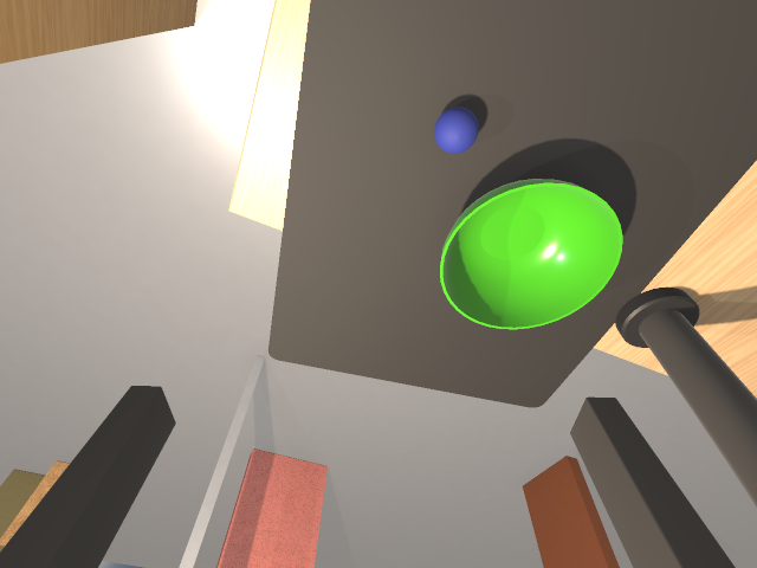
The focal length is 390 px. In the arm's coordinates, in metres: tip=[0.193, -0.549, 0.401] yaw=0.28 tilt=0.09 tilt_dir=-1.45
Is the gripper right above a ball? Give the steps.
Ball: at (455, 130)
Spot straight below the gripper: (386, 105)
Error right in the picture ≈ 0.061 m
Error up in the picture ≈ -0.009 m
Picture right, in the arm's axes = (cos(yaw), sin(yaw)) = (cos(0.28), sin(0.28)) = (0.961, 0.276)
Picture up, in the arm's axes = (-sin(yaw), cos(yaw)) = (-0.276, 0.961)
Move = error right × picture right + error up × picture up = 0.061 × (0.961, 0.276) + (-0.009) × (-0.276, 0.961) = (0.061, 0.008) m
Goal = tip + move = (0.193, -0.549) + (0.061, 0.008) = (0.254, -0.541) m
Length of the move = √(0.061² + 0.008²) = 0.062 m
Lined up (within 0.02 m)? 0.062 ≥ 0.02, so no
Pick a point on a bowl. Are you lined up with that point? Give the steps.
Bowl: at (530, 253)
Spot straight below the gripper: (386, 105)
Error right in the picture ≈ 0.172 m
Error up in the picture ≈ -0.154 m
Picture right, in the arm's axes = (cos(yaw), sin(yaw)) = (cos(0.28), sin(0.28)) = (0.961, 0.276)
Picture up, in the arm's axes = (-sin(yaw), cos(yaw)) = (-0.276, 0.961)
Move = error right × picture right + error up × picture up = 0.172 × (0.961, 0.276) + (-0.154) × (-0.276, 0.961) = (0.208, -0.101) m
Goal = tip + move = (0.193, -0.549) + (0.208, -0.101) = (0.401, -0.650) m
Length of the move = √(0.208² + (-0.101)²) = 0.231 m
Lined up (within 0.02 m)? 0.231 ≥ 0.02, so no
